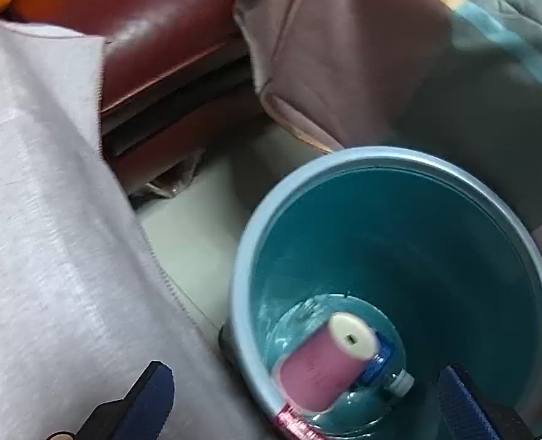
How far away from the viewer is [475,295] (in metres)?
0.305

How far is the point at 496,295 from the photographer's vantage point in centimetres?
27.9

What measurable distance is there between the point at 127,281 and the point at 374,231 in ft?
0.788

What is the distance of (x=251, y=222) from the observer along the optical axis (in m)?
0.236

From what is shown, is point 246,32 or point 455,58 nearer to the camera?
point 455,58

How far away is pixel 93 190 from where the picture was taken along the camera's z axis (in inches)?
9.71

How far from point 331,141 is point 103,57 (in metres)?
0.285

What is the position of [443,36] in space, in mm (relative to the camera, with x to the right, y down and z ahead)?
(120, -138, 231)

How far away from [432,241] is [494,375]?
13.4cm

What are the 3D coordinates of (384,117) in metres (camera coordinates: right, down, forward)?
(0.102, -0.097, 0.329)

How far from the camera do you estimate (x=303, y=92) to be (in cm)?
35.5

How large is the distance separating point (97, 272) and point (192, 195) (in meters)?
0.628

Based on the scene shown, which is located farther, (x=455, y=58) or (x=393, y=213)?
(x=393, y=213)

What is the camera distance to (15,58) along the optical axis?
0.262 m

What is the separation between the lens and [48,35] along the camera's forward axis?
35.6cm

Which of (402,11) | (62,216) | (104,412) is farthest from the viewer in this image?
(402,11)

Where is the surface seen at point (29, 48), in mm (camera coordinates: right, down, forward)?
(-274, -202, 332)

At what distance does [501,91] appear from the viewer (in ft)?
0.712

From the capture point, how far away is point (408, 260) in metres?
0.363

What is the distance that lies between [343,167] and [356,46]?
12.4 centimetres

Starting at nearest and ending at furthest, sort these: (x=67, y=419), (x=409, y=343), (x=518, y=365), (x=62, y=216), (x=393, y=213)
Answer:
(x=67, y=419) < (x=62, y=216) < (x=518, y=365) < (x=393, y=213) < (x=409, y=343)

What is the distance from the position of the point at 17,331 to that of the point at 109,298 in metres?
0.046

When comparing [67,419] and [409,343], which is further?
[409,343]
